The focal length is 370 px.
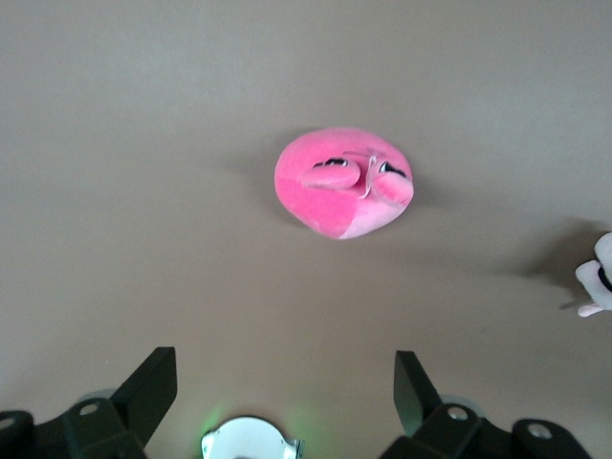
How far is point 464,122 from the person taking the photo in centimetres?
54.4

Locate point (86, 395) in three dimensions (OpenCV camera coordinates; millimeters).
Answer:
(-425, 309, 702)

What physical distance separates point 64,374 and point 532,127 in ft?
2.978

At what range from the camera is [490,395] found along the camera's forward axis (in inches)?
26.36

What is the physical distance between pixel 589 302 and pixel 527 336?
0.370ft

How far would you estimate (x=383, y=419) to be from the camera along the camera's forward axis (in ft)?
2.271

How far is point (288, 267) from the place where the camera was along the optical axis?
2.022 feet

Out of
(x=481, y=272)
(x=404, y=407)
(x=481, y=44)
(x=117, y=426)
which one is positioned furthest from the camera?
(x=481, y=272)

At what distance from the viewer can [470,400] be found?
2.211 feet

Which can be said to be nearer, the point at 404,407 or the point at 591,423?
the point at 404,407

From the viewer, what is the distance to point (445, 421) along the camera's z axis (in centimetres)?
10.3

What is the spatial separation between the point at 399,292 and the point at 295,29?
434 mm

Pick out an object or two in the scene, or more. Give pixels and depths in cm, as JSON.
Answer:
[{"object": "pink toy", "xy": [339, 181], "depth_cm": 38.4}]

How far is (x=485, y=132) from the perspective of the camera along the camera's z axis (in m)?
0.547

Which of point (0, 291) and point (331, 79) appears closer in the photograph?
point (331, 79)

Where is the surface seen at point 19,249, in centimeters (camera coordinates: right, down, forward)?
(-49.3, 2.6, 62.6)

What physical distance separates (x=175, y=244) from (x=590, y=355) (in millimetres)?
739

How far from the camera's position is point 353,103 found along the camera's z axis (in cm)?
54.2
